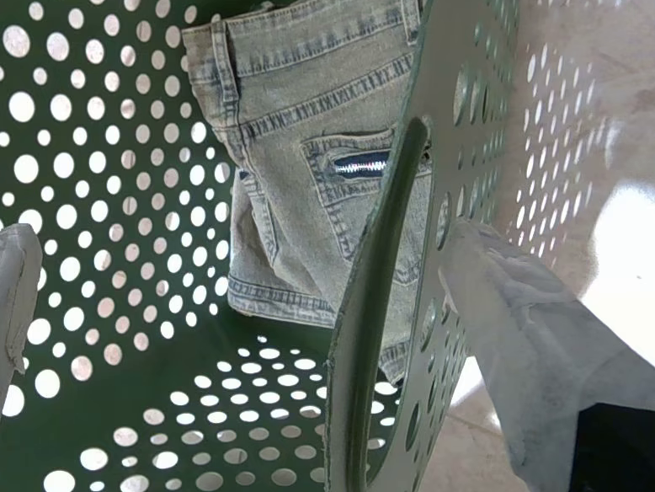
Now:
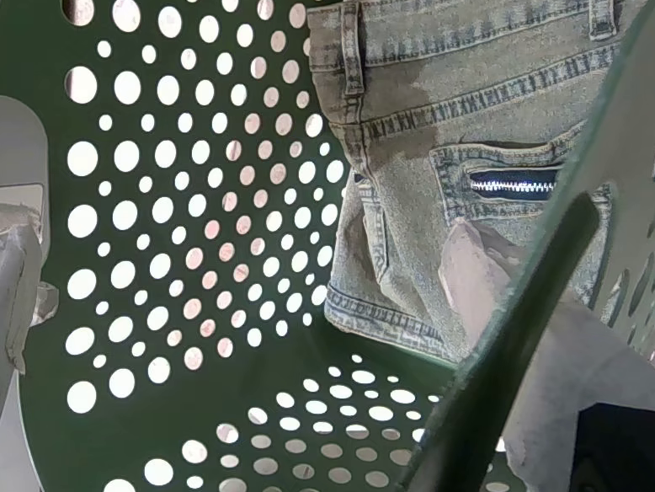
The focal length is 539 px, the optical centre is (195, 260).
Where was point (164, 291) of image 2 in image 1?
[77, 293]
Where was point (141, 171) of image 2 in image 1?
[41, 182]
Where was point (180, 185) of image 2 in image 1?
[81, 193]
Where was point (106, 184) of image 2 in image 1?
[9, 195]
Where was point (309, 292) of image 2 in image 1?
[212, 284]
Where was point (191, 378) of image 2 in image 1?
[113, 373]
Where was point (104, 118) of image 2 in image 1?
[2, 135]
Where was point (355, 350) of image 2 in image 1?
[259, 331]
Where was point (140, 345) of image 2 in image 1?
[60, 346]
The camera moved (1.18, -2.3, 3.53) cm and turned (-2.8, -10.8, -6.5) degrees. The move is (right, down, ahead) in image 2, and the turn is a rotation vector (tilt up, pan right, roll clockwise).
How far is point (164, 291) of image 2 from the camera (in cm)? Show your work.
In image 1: (77, 293)
Lens distortion: small
Corrected for the turn = (77, 293) rotated by (2.8, 10.8, 6.5) degrees = (179, 259)
Parallax in y = 259 − 291 = -32 px
Pixels from centre = 259 − 260 = -1 px
Depth = (focal length × move down − pixels from centre × move ahead) ÷ parallax = (539 × (-2.3) − (-1) × 3.53) ÷ (-32) = (-1239.7 − (-3.53)) ÷ (-32) = -1236.17 ÷ (-32) = 38.6 cm
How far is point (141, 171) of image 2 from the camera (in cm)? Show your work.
In image 1: (41, 182)
Lens distortion: small
Corrected for the turn = (41, 182) rotated by (2.8, 10.8, 6.5) degrees = (156, 147)
Parallax in y = 147 − 171 = -24 px
Pixels from centre = 147 − 260 = -113 px
Depth = (focal length × move down − pixels from centre × move ahead) ÷ parallax = (539 × (-2.3) − (-113) × 3.53) ÷ (-24) = (-1239.7 − (-398.89)) ÷ (-24) = -840.81 ÷ (-24) = 35.0 cm
